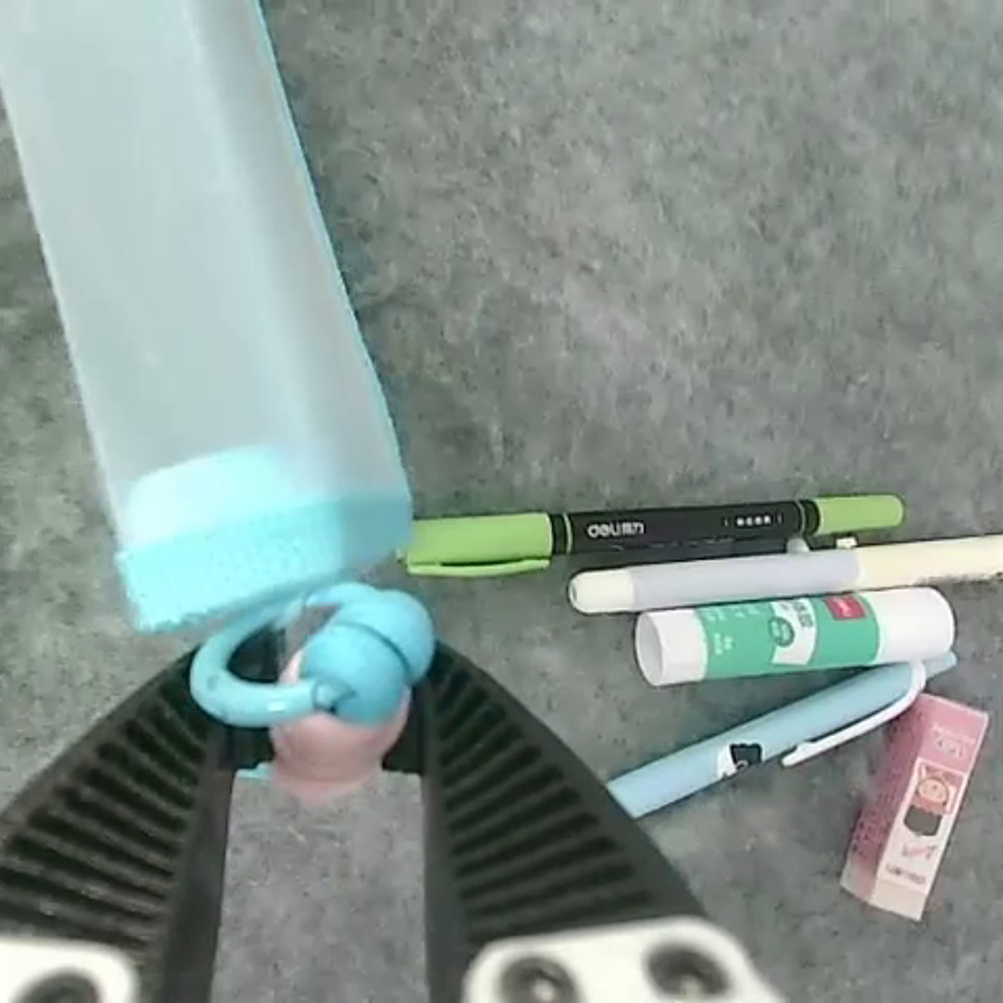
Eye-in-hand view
1. how far away is the blue pen at <759, 732> from the white pen at <813, 569>
(Unit: mm)
~47 millimetres
2. Give me a length estimate for the glue stick. (Unit: mm)
~87 millimetres
3. Width of the glue stick please. (Unit: mm)
~18 millimetres
